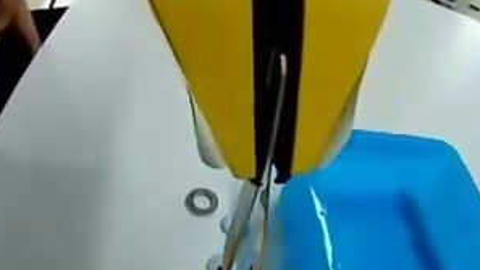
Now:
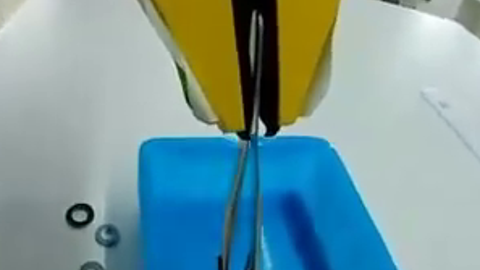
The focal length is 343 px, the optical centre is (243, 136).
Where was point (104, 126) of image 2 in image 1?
hidden
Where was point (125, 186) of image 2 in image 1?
hidden
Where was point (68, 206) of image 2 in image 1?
[176, 198]
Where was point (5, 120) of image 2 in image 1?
[89, 94]
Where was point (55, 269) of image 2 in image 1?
out of view
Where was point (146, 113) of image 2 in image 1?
hidden
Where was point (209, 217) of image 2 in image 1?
[328, 219]
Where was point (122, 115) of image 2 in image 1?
hidden
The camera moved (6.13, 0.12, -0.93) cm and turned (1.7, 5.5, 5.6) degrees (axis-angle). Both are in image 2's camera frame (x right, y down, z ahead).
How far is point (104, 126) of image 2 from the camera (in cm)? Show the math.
Same point in image 1: hidden, so can't triangulate
Depth ≈ 26.9 cm
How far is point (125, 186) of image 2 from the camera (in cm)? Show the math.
Same point in image 1: hidden, so can't triangulate
Depth ≈ 22.8 cm
